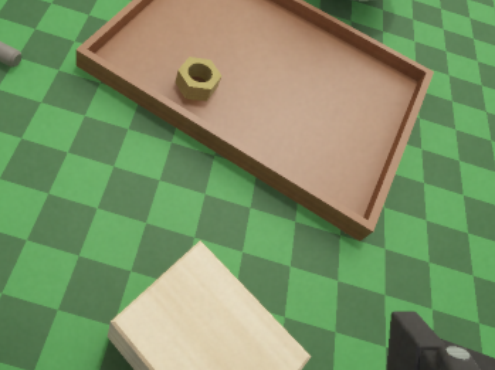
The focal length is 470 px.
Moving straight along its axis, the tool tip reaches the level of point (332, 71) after 10.8 cm.
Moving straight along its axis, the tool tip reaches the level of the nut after 8.7 cm.
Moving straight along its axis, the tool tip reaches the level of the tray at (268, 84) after 9.5 cm.
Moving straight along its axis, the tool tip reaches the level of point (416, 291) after 4.5 cm.
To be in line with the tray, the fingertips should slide 3.5 cm to the right.
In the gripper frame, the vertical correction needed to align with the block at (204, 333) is 0.4 cm up.
